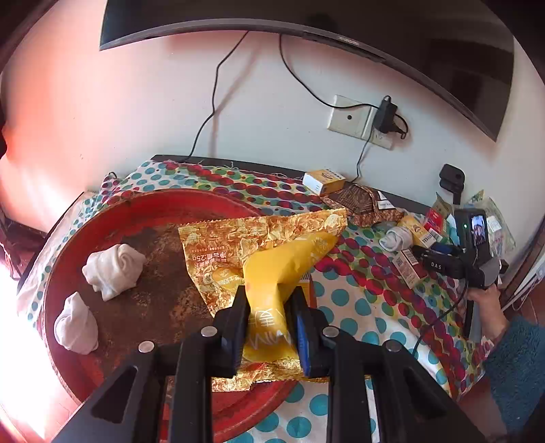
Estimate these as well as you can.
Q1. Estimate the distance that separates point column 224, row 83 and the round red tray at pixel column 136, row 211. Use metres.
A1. About 0.307 metres

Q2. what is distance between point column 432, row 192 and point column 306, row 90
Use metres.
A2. About 0.465 metres

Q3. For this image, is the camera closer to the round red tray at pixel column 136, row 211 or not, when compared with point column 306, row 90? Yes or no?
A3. Yes

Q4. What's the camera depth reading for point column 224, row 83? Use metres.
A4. About 0.344 metres

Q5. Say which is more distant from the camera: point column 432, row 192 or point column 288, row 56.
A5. Point column 432, row 192

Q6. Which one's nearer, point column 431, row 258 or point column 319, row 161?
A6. Point column 431, row 258

